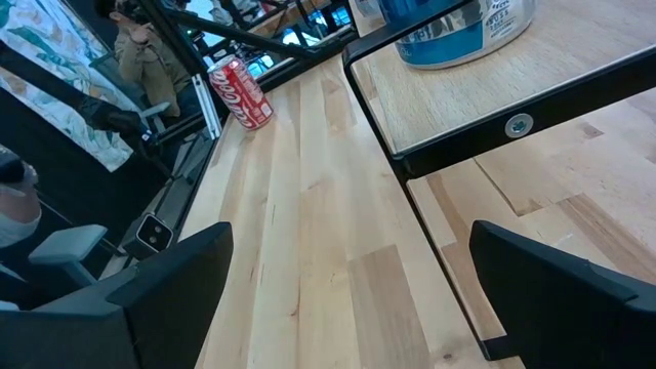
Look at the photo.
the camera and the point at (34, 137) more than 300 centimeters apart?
No

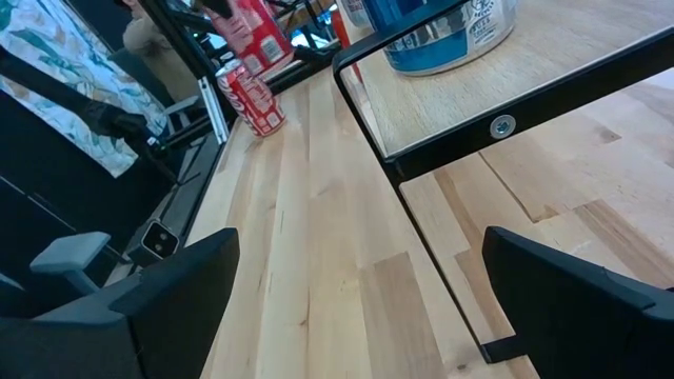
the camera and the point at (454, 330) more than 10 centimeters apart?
Yes

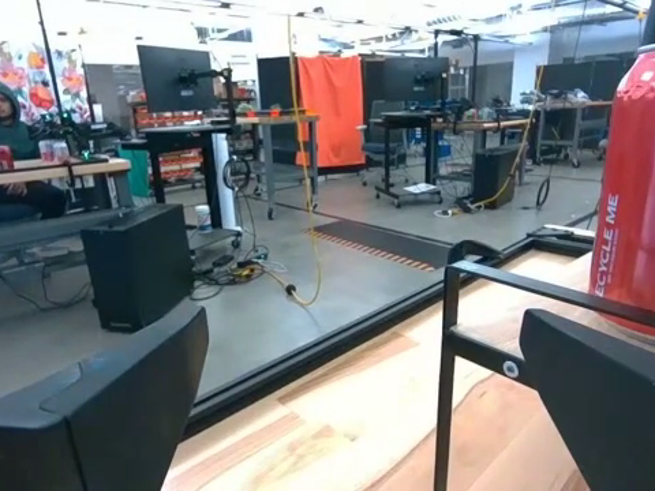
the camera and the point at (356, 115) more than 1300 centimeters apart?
No

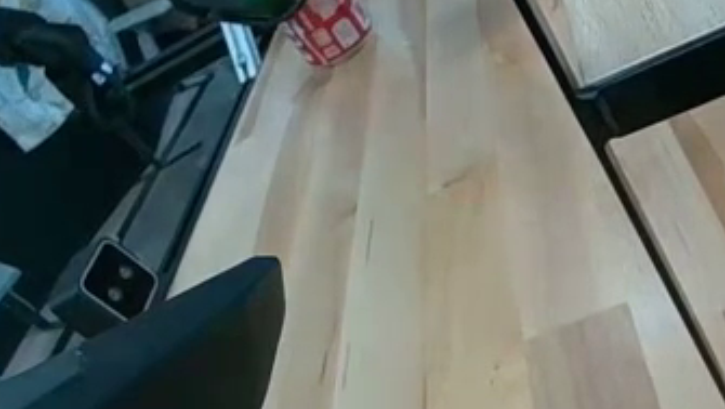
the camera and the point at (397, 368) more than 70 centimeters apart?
No

